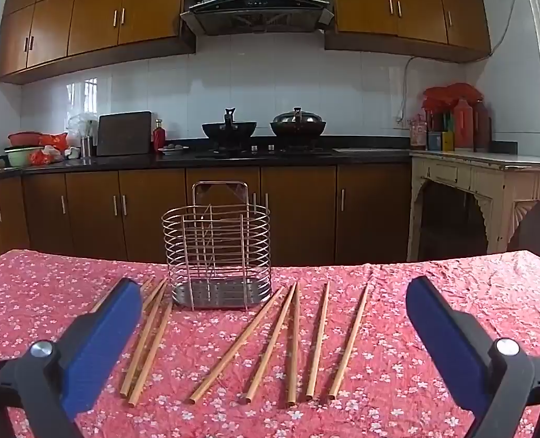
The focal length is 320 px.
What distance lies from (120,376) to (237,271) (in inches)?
11.93

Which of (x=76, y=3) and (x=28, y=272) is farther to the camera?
(x=76, y=3)

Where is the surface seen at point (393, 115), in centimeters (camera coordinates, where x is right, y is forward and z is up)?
(86.0, 201.6, 70.8)

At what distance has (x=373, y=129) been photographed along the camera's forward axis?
2042 mm

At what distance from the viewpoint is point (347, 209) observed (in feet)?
5.239

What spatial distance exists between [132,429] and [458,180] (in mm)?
1198

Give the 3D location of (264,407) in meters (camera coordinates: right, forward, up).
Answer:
(-0.005, 0.257, -0.173)

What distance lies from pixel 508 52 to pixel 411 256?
1.441 metres

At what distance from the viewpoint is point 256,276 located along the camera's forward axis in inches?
20.80

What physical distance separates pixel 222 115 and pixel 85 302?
1.803 m

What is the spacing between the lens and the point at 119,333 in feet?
0.293

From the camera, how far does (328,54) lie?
192.9 cm

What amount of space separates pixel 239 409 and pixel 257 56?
2098 mm

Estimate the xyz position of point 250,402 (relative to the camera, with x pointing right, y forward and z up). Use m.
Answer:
(-0.018, 0.262, -0.171)

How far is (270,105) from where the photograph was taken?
6.607 ft

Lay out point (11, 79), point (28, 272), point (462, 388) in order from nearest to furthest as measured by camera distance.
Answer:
point (462, 388) → point (28, 272) → point (11, 79)

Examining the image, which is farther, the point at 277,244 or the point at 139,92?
the point at 139,92

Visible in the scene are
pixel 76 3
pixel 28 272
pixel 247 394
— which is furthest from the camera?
pixel 76 3

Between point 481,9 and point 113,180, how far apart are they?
8.496 ft

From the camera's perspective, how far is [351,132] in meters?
2.050

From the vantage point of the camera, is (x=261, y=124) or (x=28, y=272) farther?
(x=261, y=124)

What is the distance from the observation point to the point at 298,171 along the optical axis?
1.552 metres

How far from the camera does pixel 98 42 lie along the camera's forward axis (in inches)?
61.35
